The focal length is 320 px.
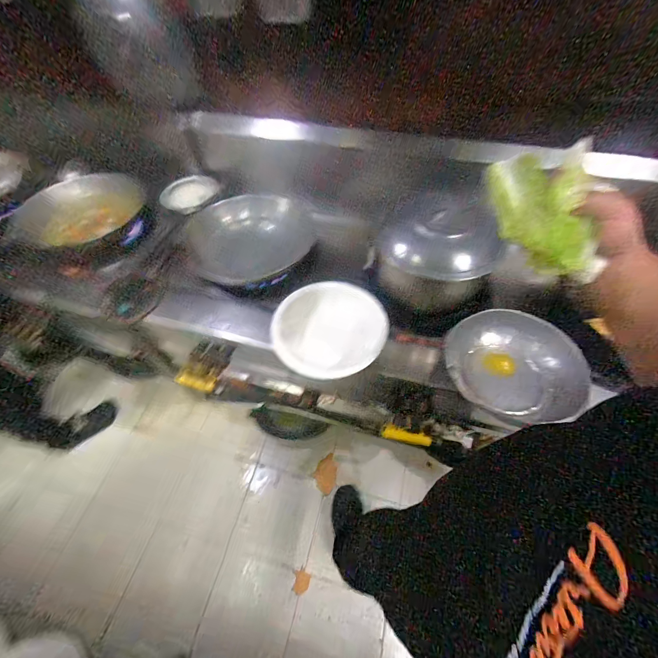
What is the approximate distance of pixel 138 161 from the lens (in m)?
1.07

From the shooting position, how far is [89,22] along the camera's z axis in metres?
0.76

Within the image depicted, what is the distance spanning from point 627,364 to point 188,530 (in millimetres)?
1471

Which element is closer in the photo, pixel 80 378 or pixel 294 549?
pixel 294 549

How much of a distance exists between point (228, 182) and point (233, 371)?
63.6cm

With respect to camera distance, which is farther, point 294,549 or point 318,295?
point 294,549

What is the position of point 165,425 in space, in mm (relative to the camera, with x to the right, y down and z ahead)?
(-802, 473, 1562)

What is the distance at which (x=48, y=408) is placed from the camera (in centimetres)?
132.7

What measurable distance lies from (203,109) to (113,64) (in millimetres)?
235

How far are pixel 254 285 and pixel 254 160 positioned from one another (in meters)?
0.46

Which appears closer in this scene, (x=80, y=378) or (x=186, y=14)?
(x=186, y=14)

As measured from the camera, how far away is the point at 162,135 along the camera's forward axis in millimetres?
982

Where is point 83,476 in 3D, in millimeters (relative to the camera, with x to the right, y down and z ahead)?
(-1064, 641, 1384)

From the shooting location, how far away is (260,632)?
1.03 metres

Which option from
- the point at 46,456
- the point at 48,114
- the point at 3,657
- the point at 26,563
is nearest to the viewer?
the point at 3,657

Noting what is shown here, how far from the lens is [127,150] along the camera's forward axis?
1048 mm

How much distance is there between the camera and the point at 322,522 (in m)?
1.23

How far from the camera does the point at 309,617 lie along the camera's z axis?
1.07 meters

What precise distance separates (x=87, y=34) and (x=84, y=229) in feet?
1.62

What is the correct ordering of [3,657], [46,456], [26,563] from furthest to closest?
1. [46,456]
2. [26,563]
3. [3,657]

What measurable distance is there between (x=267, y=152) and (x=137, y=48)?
0.38m

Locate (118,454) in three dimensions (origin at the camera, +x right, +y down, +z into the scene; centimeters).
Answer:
(-97.3, 57.9, 147.3)

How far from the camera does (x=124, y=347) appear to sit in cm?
101.0
